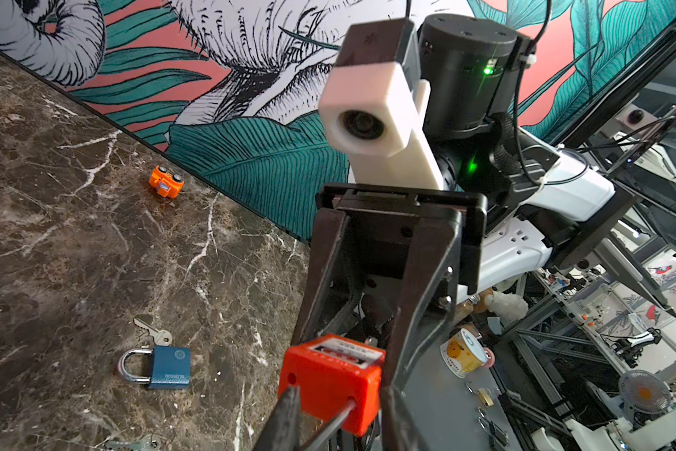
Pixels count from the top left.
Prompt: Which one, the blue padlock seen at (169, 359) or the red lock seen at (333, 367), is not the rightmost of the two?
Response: the blue padlock

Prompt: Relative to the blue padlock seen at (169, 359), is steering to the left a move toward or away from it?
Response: toward

